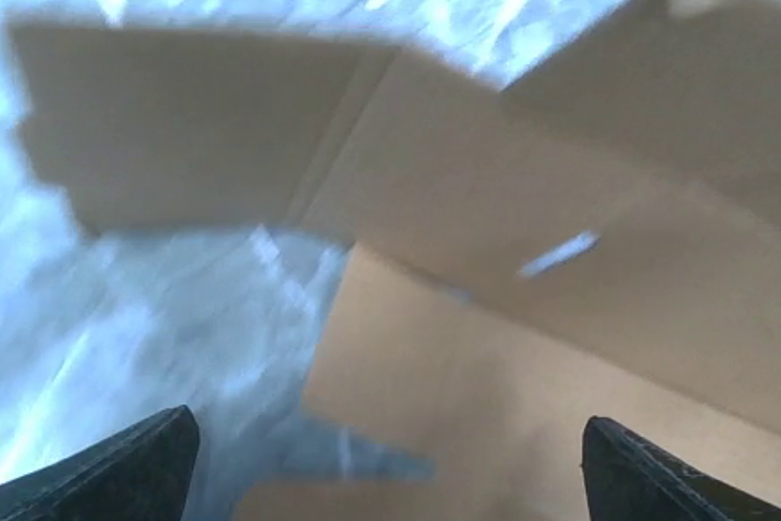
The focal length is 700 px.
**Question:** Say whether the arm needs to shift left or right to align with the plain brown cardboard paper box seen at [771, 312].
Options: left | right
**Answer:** right

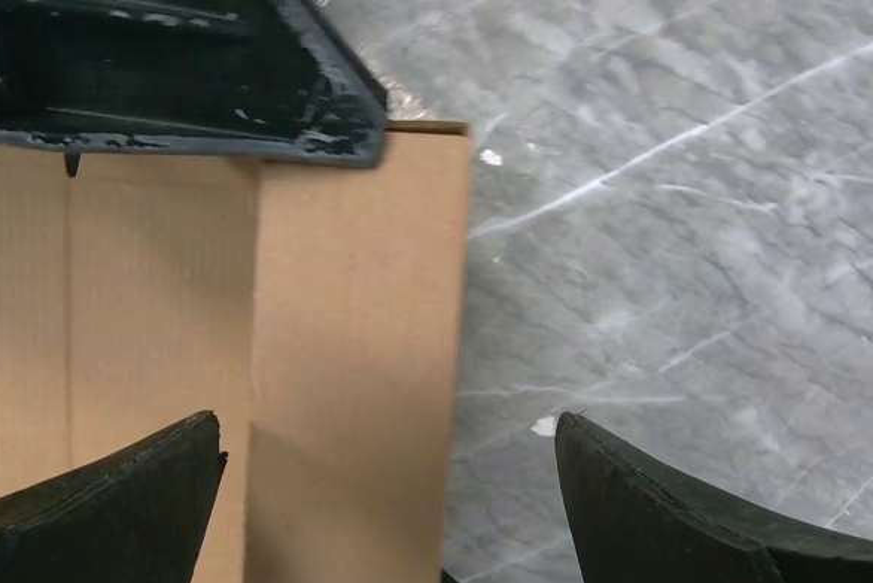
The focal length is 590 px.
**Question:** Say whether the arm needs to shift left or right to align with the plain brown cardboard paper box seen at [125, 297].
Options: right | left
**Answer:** left

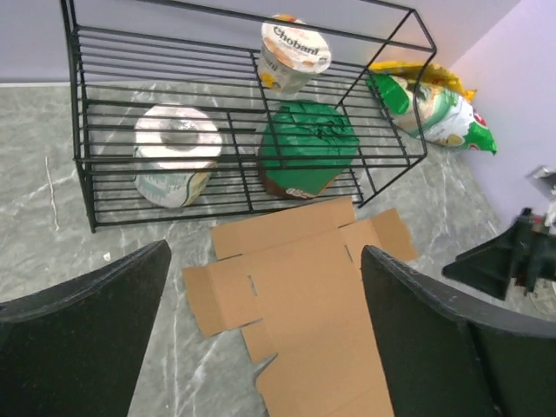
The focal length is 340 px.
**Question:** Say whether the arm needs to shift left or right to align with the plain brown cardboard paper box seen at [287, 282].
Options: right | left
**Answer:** right

